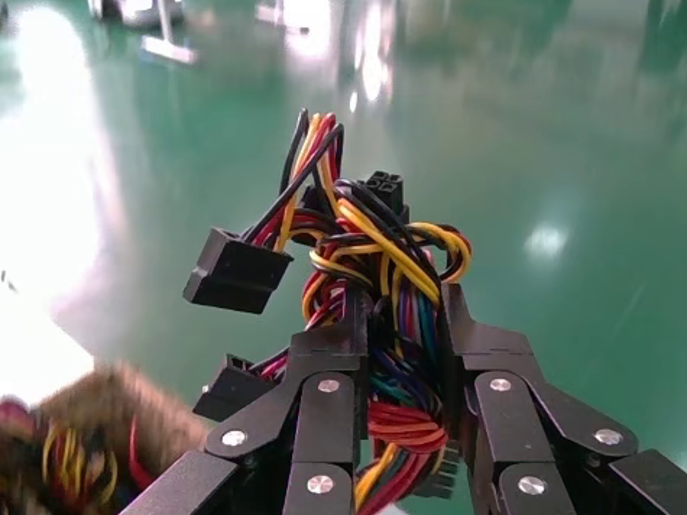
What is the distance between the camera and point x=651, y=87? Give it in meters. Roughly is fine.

Somewhere near 3.21 meters.

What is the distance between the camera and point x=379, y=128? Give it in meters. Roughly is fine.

Somewhere near 2.91 meters.

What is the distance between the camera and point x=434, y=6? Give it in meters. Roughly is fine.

Somewhere near 4.30 meters.

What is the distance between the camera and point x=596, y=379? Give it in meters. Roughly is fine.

Somewhere near 1.70 meters.

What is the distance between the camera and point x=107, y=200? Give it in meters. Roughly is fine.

Somewhere near 2.48 meters.

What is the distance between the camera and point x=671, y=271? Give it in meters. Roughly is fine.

Somewhere near 2.05 meters.

